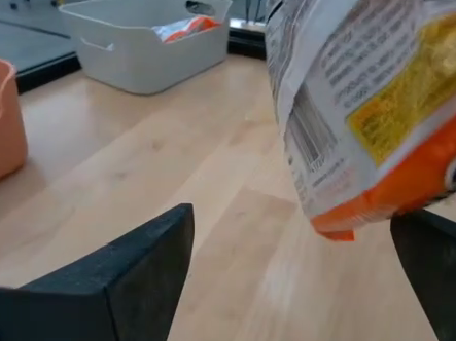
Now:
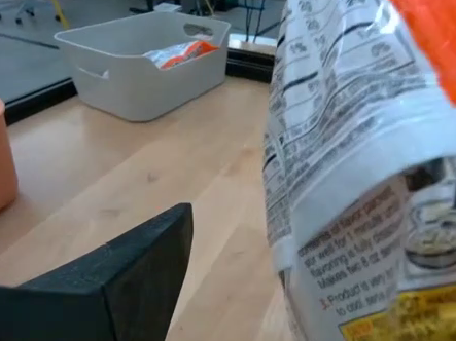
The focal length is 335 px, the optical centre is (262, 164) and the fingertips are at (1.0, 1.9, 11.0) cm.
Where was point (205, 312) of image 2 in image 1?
[212, 261]
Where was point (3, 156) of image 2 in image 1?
[15, 119]
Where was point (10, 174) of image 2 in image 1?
[21, 137]
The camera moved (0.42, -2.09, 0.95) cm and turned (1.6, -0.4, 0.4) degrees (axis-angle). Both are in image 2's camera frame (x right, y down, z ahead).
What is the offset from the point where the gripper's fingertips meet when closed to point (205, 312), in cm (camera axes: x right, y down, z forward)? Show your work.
In image 1: (212, 261)
Lens distortion: small
With the camera's turn undone = (212, 261) rotated by (-1.6, 0.4, -0.4) degrees = (215, 271)
Parallax in y = 271 - 312 = -41 px
Pixels from centre = 271 - 164 = 107 px
Depth = (focal length · move down - pixels from centre · move ahead) / parallax = (335 · (-2.09) - 107 · 0.95) / (-41) = (-700.15 - 101.65) / (-41) = -801.8 / (-41) = 19.6 cm
Right of the camera ≈ -3.4 cm
Down from the camera ≈ 8.8 cm
From the fingertips = (right, down, depth) - fingertips = (-3.4, 8.8, 19.6) - (1.0, 1.9, 11.0) = (-4.4, 6.9, 8.6) cm
Between the fingers? no
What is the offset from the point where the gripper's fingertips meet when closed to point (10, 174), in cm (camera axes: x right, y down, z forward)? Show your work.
In image 1: (21, 137)
Lens distortion: small
With the camera's turn undone = (21, 137) rotated by (-1.6, 0.4, -0.4) degrees = (25, 148)
Parallax in y = 148 - 174 = -26 px
Pixels from centre = 148 - 164 = -16 px
Depth = (focal length · move down - pixels from centre · move ahead) / parallax = (335 · (-2.09) - (-16) · 0.95) / (-26) = (-700.15 - (-15.2)) / (-26) = -684.95 / (-26) = 26.3 cm
Right of the camera ≈ -20.1 cm
Down from the camera ≈ 0.8 cm
From the fingertips = (right, down, depth) - fingertips = (-20.1, 0.8, 26.3) - (1.0, 1.9, 11.0) = (-21.1, -1.1, 15.3) cm
Between the fingers? no
